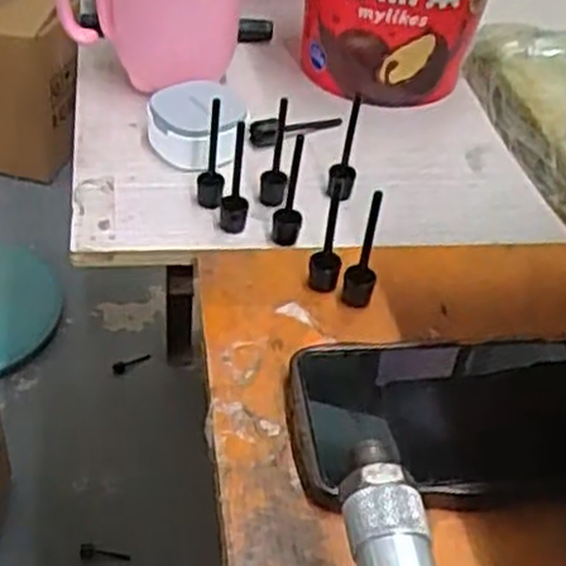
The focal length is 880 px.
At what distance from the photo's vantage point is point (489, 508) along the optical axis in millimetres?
350

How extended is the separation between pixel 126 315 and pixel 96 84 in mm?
880

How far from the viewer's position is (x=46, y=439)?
1216 millimetres

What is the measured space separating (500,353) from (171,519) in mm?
704

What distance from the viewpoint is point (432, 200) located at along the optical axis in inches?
19.76

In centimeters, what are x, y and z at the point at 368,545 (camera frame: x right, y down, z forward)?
(2.4, 7.5, 25.4)

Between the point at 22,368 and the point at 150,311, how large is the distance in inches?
9.23

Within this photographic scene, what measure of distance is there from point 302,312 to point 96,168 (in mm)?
159

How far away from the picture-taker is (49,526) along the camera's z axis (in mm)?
1124

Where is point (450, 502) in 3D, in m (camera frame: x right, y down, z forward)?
(0.064, 0.085, 0.348)

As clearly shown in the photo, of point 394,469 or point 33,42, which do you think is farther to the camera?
point 33,42

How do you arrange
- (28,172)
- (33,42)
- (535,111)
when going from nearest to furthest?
(535,111)
(33,42)
(28,172)

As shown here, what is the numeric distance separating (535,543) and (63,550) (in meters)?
0.885

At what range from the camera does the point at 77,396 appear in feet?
4.229

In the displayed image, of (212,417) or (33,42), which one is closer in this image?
(212,417)

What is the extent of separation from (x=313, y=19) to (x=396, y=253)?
0.600 feet

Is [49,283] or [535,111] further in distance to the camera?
[49,283]

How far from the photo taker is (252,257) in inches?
17.73

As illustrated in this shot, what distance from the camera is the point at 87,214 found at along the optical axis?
18.20 inches

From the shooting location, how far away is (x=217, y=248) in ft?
1.495

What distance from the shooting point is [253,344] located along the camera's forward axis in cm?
40.2

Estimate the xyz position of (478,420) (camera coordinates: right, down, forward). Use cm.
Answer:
(11.2, 7.9, 52.0)

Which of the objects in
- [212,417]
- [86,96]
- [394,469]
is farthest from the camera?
[86,96]
